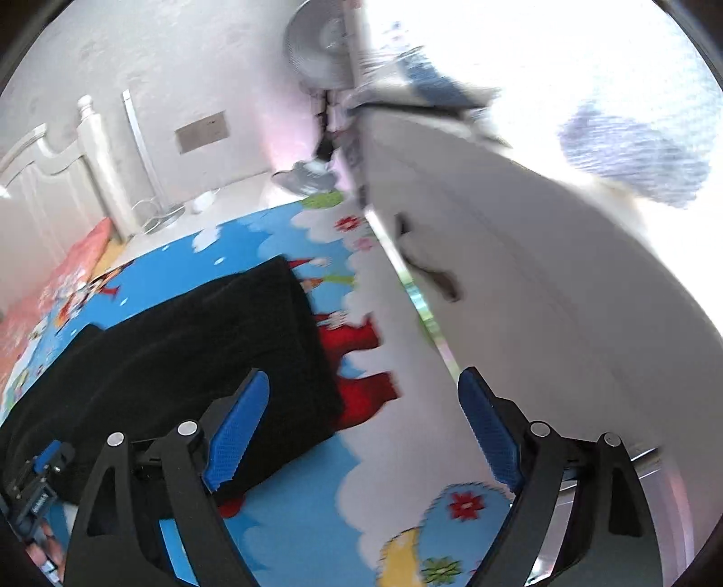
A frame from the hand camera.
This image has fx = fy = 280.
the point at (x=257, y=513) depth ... 5.7 inches
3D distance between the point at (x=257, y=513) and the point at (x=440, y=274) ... 8.7 inches
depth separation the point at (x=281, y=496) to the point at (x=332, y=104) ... 16.8 inches
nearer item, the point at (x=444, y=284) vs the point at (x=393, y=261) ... The point at (x=444, y=284)
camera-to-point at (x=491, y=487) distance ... 5.6 inches
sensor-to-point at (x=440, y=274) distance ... 7.6 inches
